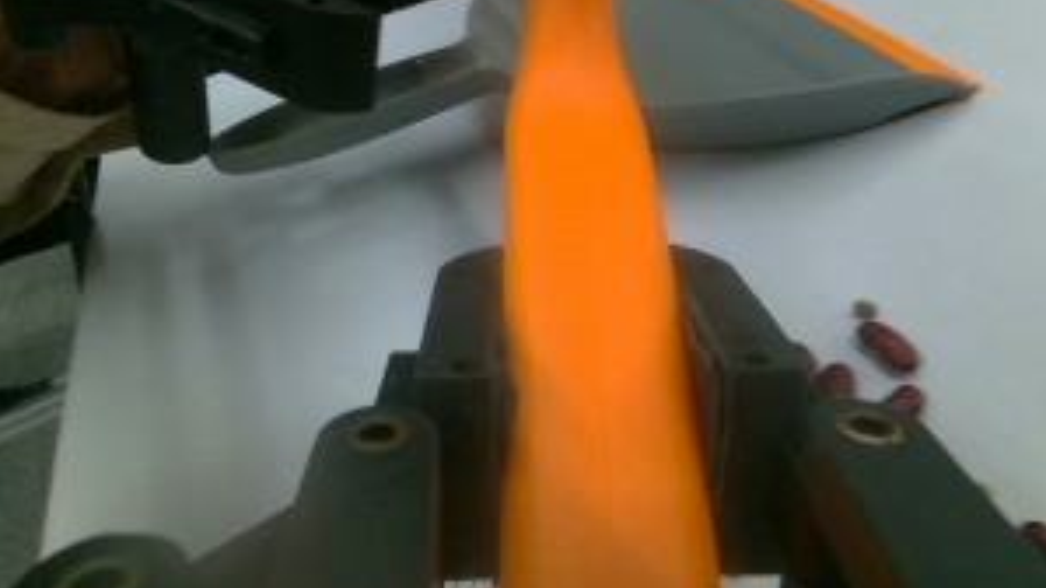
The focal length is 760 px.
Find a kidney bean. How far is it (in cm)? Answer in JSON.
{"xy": [883, 341], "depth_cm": 19.1}
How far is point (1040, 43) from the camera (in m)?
0.27
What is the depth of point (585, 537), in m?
0.07
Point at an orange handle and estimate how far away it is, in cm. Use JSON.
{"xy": [610, 579], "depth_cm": 6.5}
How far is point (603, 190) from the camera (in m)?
0.09
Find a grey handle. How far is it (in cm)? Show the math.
Position in the image: (446, 78)
Edges: (216, 161), (489, 63)
Apparent span = √((489 - 216)² + (161 - 63)²) = 290 px
Real span ≈ 10.5 cm
Depth = focal length · real span / apparent span = 760 · 10.5 / 290 = 27.5 cm
